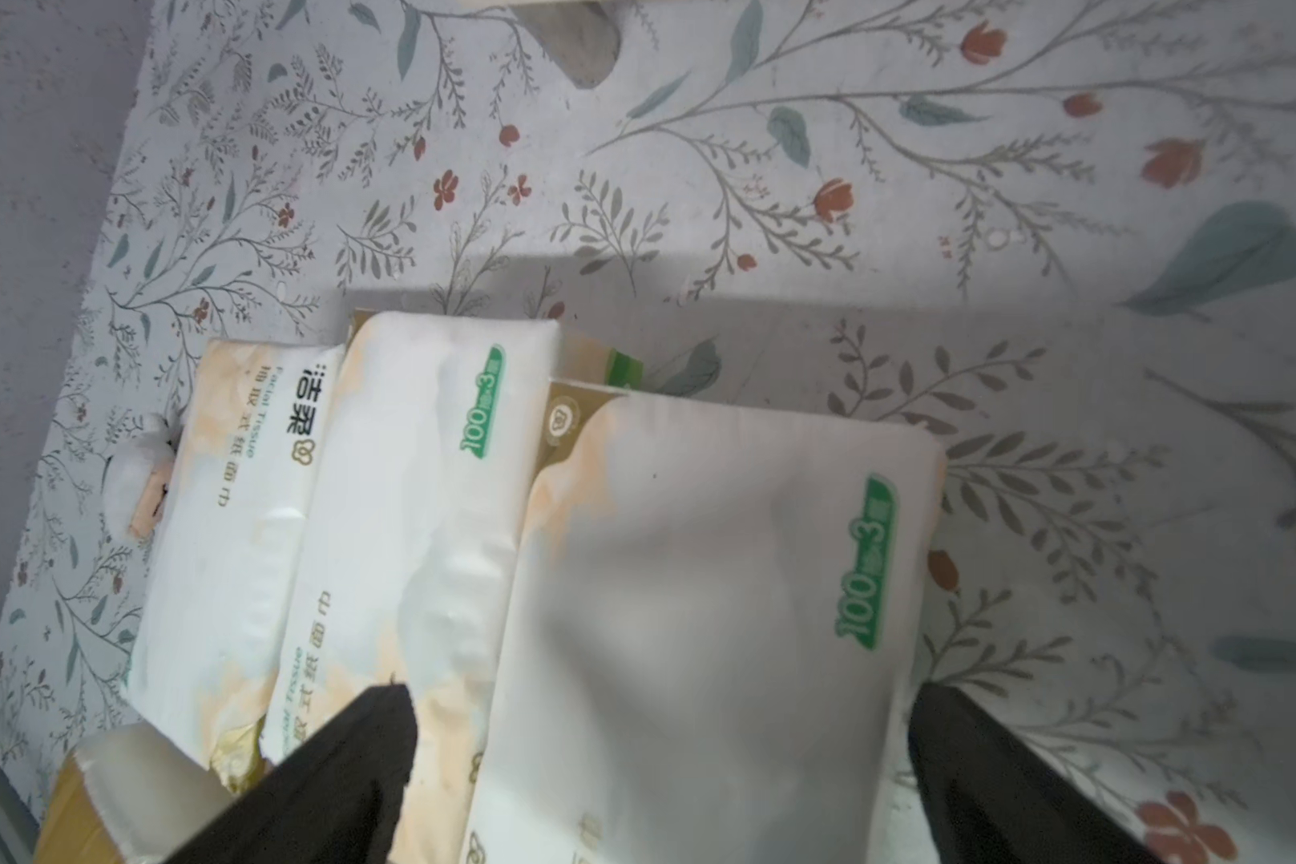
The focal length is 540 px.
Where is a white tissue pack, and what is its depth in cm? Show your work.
Position in the image: (707, 646)
Edges: (505, 634), (903, 701)
Size in the image = sqrt((903 - 505)^2 + (701 - 634)^2) = 404 px
Actual size: about 8.5 cm
Distance = focal length * actual size / size in the image = 540 * 8.5 / 404 = 11.4 cm
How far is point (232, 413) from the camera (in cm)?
19.6
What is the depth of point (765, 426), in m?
0.111
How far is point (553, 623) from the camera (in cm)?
12.0
